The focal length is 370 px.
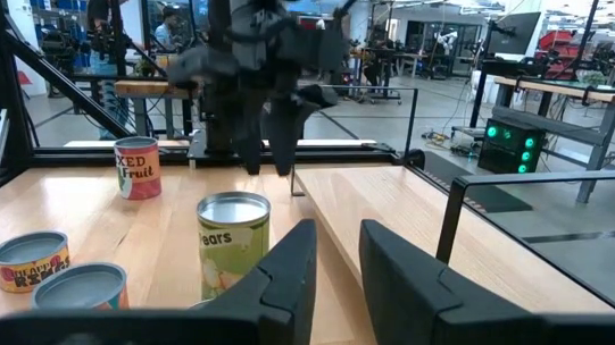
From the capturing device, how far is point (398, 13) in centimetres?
432.0

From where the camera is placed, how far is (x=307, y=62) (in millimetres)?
321

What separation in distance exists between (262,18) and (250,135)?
10.7cm

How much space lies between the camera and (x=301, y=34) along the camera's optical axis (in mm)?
319

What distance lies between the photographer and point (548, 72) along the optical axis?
3.418 metres

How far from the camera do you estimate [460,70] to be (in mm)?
4560

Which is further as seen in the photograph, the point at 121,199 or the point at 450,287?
the point at 121,199

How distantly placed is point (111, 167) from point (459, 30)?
455.8 centimetres

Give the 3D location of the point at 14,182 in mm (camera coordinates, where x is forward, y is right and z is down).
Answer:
(606, -494, 16)

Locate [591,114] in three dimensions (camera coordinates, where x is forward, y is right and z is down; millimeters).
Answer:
(3268, 2529, -521)

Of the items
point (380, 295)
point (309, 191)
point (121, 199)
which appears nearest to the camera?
point (380, 295)

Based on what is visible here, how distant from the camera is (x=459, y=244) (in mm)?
395

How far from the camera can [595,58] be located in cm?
320.8

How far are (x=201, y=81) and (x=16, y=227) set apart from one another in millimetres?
375

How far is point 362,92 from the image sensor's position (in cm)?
441.3

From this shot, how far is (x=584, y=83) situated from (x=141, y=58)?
3.351 metres

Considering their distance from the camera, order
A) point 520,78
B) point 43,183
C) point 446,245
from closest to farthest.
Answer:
point 446,245, point 43,183, point 520,78

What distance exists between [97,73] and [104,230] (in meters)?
1.820

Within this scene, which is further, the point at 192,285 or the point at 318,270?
the point at 318,270

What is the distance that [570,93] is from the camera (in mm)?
2779

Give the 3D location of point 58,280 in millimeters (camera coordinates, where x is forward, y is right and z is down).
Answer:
(288, -200, 87)

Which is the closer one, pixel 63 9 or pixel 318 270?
pixel 318 270

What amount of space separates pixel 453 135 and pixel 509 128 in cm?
86.4
